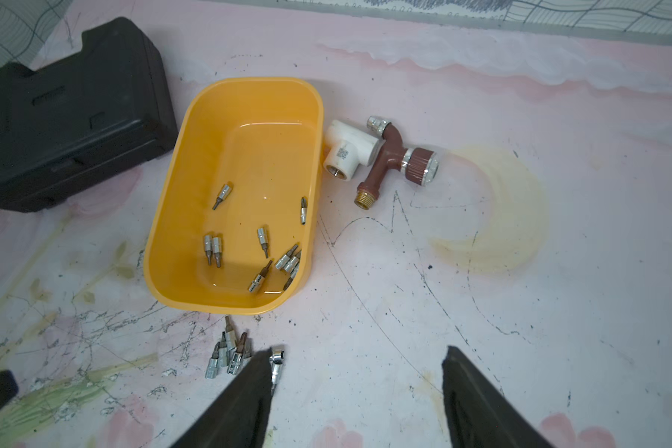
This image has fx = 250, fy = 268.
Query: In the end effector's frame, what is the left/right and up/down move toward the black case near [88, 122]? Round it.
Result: Move 32 cm left and 5 cm up.
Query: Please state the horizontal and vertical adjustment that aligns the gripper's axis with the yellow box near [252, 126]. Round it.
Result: Move 15 cm left and 4 cm up.
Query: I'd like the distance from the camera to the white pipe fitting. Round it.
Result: Somewhere near 30 cm.
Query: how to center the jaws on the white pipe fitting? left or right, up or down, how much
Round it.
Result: Shift it 0 cm left and 3 cm up.
